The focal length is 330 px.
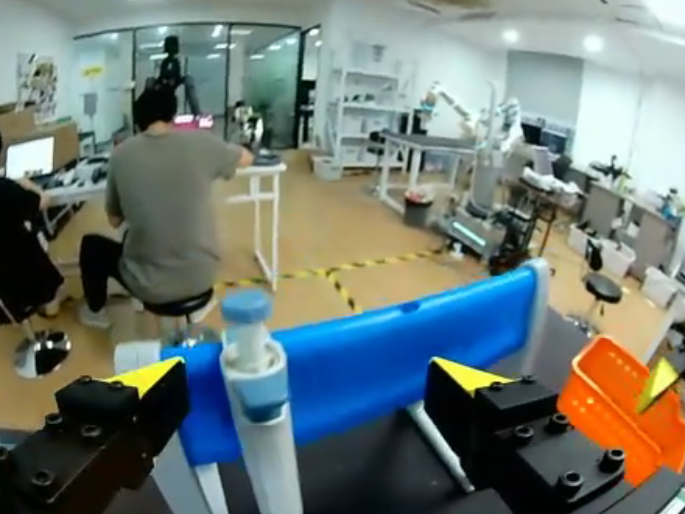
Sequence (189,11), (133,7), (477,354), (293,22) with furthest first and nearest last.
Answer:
(293,22) > (189,11) > (133,7) > (477,354)

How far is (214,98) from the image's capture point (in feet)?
15.646

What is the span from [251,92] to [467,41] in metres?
3.900

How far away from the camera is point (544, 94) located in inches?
176.83

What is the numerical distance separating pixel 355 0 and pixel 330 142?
2190 millimetres

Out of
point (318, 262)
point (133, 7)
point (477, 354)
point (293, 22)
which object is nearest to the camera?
point (477, 354)

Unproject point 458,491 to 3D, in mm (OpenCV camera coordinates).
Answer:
(148, 282, 308)

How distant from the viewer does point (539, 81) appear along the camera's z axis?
176.69 inches

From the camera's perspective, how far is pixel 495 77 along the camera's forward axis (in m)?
4.978

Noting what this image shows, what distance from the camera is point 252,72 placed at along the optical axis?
192.50 inches

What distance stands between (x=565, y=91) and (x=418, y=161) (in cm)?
373.5

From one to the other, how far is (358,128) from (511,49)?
3487 millimetres

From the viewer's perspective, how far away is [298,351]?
0.151 metres

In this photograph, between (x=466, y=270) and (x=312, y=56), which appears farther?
(x=312, y=56)

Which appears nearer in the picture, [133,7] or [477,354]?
[477,354]

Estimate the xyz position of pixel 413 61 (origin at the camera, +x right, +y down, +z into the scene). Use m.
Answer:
(1.163, -2.949, 4.351)

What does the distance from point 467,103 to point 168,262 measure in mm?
5518

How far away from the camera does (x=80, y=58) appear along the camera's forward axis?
3.336 m

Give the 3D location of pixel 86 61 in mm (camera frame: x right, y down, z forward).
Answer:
(-4048, -3168, 3421)

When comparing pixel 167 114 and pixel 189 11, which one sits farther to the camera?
pixel 189 11

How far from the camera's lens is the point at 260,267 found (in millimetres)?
2161

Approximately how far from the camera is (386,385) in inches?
7.10

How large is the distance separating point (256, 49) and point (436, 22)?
303.3 centimetres
